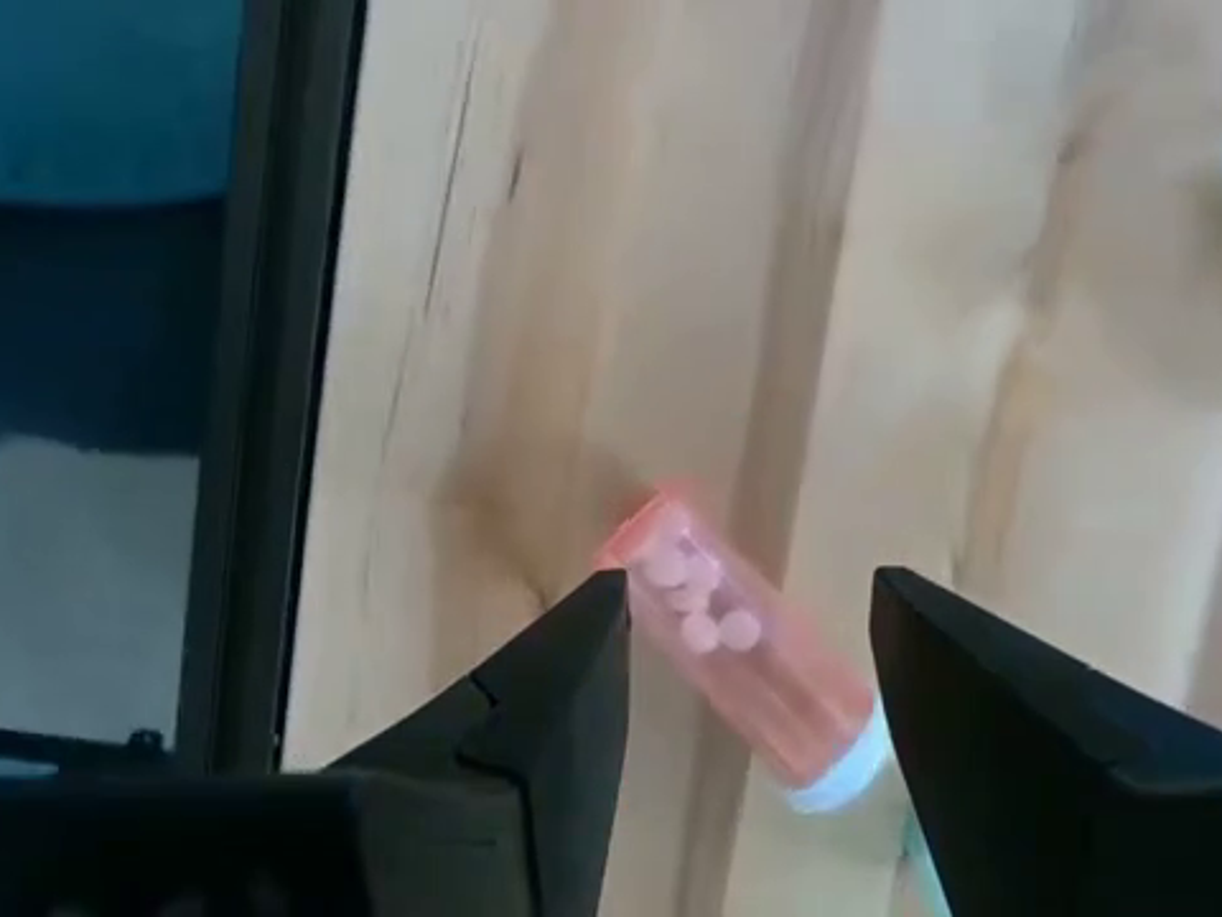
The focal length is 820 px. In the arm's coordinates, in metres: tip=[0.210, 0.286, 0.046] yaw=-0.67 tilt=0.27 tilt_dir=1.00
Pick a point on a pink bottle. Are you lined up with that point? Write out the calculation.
Pink bottle: at (790, 696)
Where the gripper would land: (748, 528)
Gap right in the image ≈ 0.008 m
Gap up in the image ≈ -0.033 m
Image right, in the arm's axes = (cos(yaw), sin(yaw)) = (cos(-0.67), sin(-0.67)) = (0.784, -0.621)
Image up, in the arm's axes = (-sin(yaw), cos(yaw)) = (0.621, 0.784)
Move = gap right * image right + gap up * image up = 0.008 * (0.784, -0.621) + (-0.033) * (0.621, 0.784) = (-0.014, -0.031) m
Goal = tip + move = (0.210, 0.286) + (-0.014, -0.031) = (0.196, 0.255) m
Distance to move = sqrt((-0.014)^2 + (-0.031)^2) = 0.034 m
Lined up (within 0.02 m)? 0.034 >= 0.02, so no
